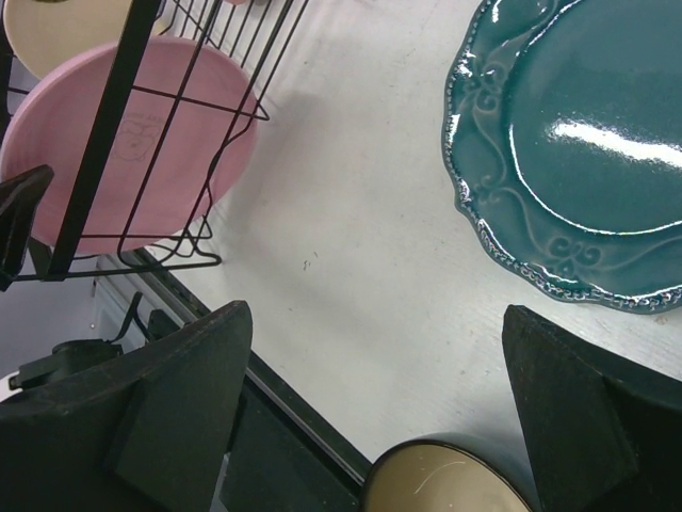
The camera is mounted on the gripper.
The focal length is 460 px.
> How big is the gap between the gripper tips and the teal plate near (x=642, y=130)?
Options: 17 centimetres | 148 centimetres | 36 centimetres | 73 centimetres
17 centimetres
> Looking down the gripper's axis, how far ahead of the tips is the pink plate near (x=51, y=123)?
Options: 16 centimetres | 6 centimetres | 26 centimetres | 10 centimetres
16 centimetres
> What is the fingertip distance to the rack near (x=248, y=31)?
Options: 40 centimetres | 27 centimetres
40 centimetres
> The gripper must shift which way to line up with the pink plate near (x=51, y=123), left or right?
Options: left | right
left
